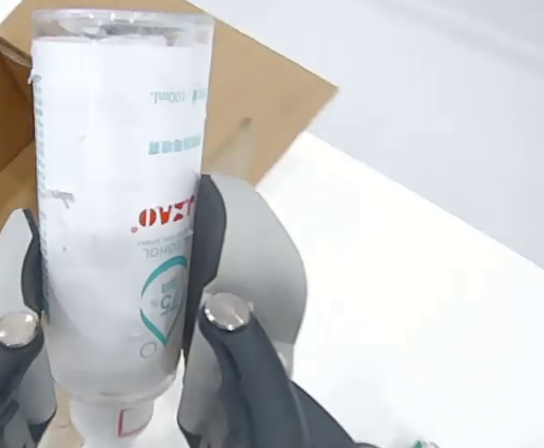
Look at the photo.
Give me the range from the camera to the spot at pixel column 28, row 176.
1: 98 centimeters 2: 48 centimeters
2
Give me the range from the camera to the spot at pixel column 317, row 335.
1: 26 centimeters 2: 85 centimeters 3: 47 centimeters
3
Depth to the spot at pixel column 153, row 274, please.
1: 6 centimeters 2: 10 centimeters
2
